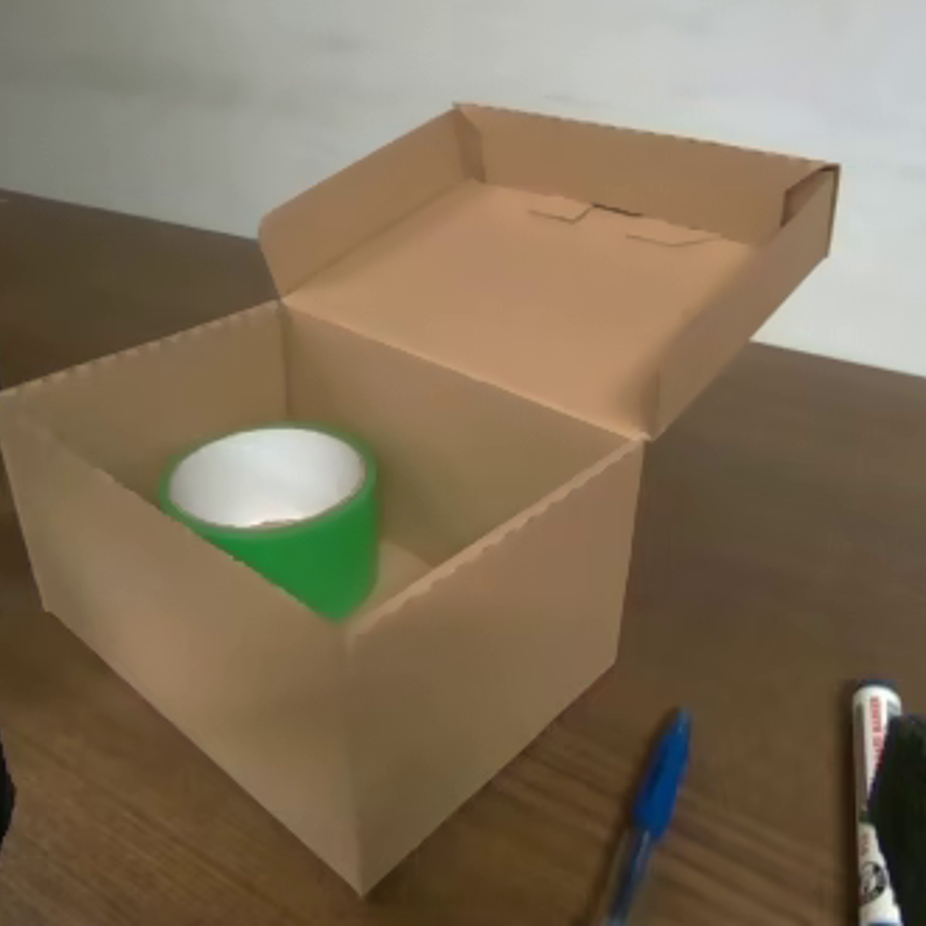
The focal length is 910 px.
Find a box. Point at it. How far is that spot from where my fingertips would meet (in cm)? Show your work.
Where the fingertips would meet: at (441, 752), depth ≈ 9.5 cm
Box: at (481, 615), depth ≈ 26.1 cm
Forward = object depth - fingertip depth = 26.1 - 9.5 = 16.6 cm
Right of the fingertips ≈ 1.1 cm
Down from the fingertips ≈ 2.2 cm
Total distance = sqrt(forward^2 + right^2 + down^2) = sqrt(16.6^2 + 1.1^2 + 2.2^2) = 16.8 cm
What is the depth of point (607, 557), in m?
0.314
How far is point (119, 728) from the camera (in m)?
0.323
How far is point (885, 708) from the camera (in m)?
0.312
